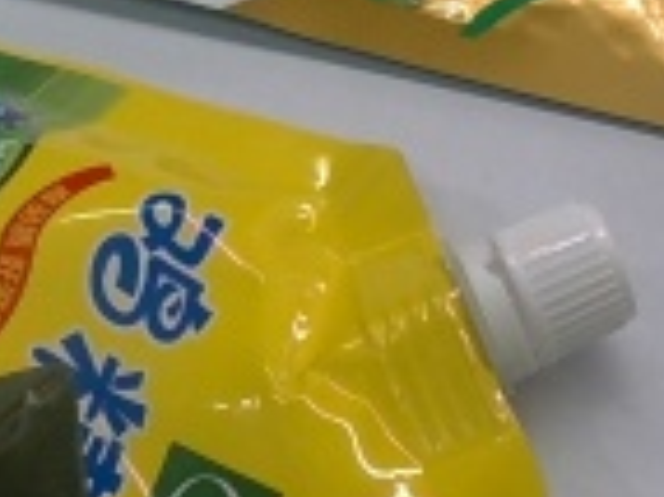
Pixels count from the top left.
> In terms of depth, which comes first from the camera: the spot at x=443, y=434 or the spot at x=48, y=206?
spot at x=443, y=434
> How far does the spot at x=20, y=425 lie from the point of view of this shot? Give it in metres. No need to be exact. Digits only.
0.08
> is the spot at x=183, y=160 nearer to camera compared to the spot at x=341, y=462
No
> Now find how far the spot at x=341, y=462 is from the spot at x=183, y=160. Give it in metres. No need to be exact. Digits only.
0.06
> I'd like the distance from the camera to the spot at x=169, y=113. Give it in metres. No need to be exact. Digits only.
0.19
> How far do you reckon the spot at x=20, y=425 is from the spot at x=169, y=113? Give it in metres. No need to be exact. Digits only.
0.11
